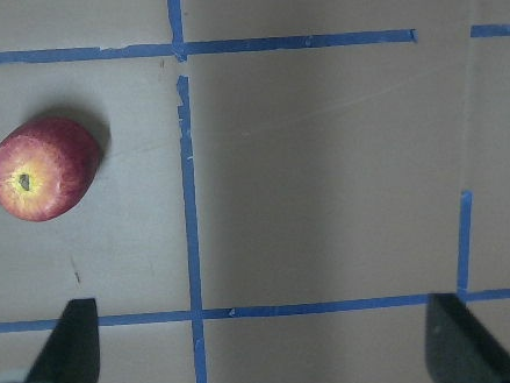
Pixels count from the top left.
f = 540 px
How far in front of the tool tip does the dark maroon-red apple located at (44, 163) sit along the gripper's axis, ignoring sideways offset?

22.4 cm

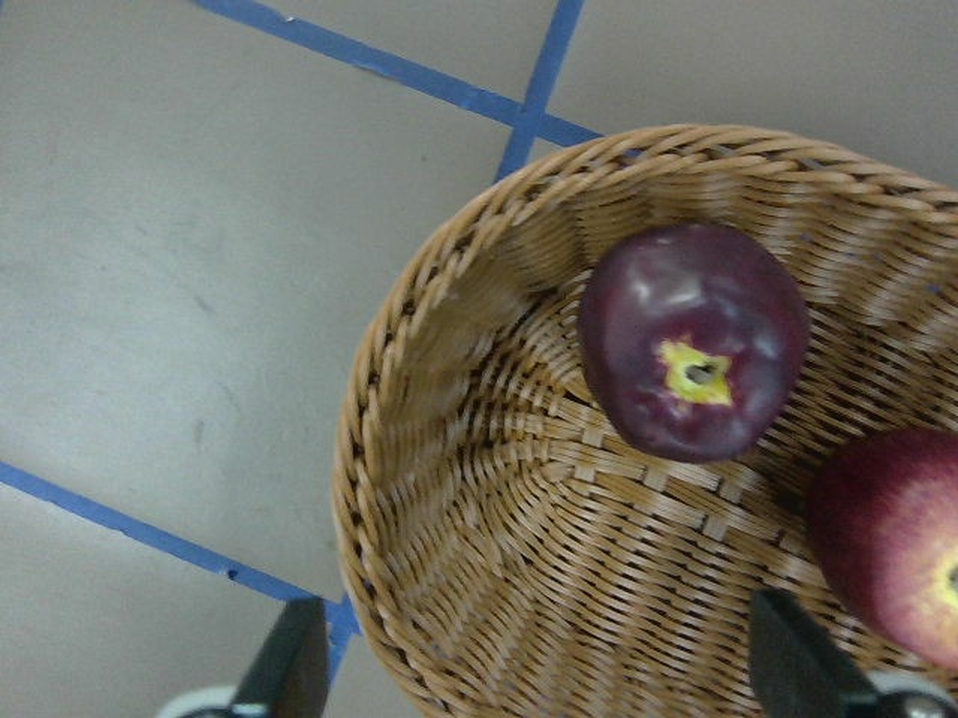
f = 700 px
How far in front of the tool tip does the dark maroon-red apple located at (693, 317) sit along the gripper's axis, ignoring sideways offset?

5.4 cm

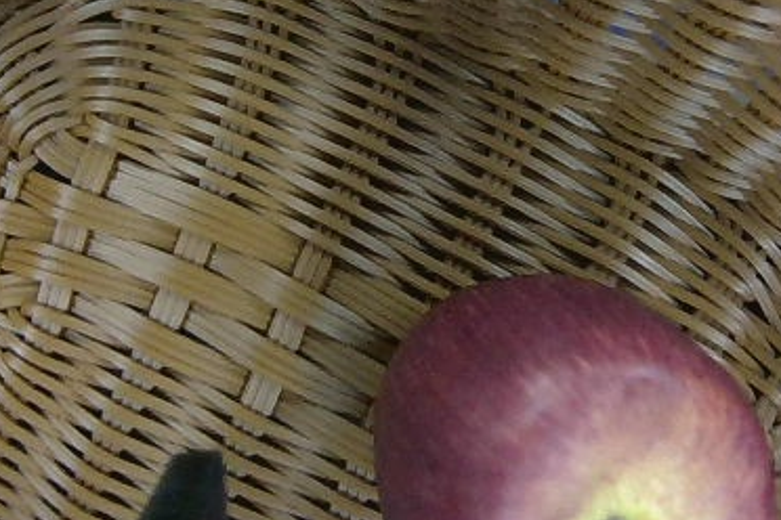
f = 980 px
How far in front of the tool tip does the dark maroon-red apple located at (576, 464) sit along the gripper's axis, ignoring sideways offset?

2.0 cm

